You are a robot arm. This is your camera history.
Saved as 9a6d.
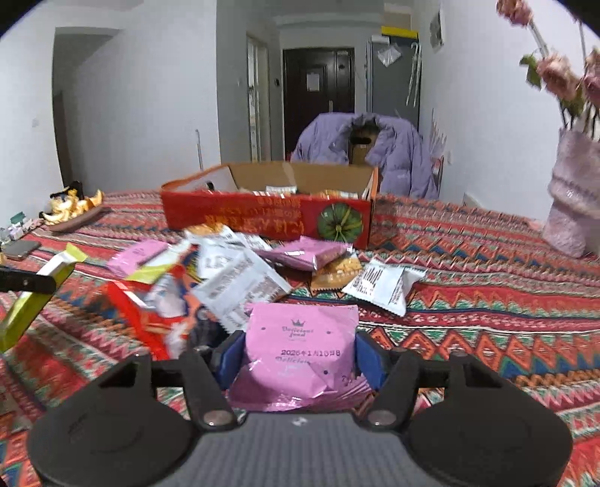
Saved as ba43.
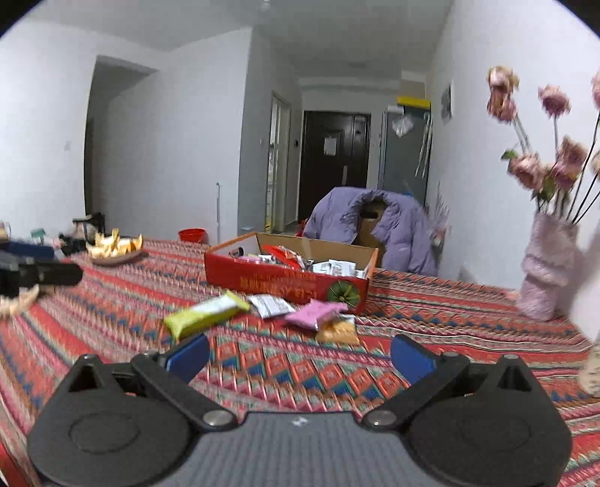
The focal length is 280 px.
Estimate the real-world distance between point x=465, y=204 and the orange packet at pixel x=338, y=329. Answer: 148.1 cm
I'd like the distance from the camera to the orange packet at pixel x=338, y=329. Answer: 40.8 cm
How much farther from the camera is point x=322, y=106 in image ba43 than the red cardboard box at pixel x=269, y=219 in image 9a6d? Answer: 389.0 cm
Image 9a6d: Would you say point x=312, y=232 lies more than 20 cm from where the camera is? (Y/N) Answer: Y
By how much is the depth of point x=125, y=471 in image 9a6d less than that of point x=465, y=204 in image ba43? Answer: 141.5 cm
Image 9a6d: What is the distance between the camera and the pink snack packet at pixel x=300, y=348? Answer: 12.6 cm
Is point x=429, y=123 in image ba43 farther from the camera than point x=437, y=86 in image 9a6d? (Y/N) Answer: Y
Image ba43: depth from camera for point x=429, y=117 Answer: 247.7 cm
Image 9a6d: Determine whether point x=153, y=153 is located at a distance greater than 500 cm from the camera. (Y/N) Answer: N
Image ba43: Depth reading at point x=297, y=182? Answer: 483.2 cm
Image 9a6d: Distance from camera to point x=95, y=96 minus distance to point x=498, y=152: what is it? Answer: 146.9 cm
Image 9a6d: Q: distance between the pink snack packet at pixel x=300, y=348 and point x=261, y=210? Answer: 26.7 cm
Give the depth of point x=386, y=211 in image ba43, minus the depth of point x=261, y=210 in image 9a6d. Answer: 85.5 cm
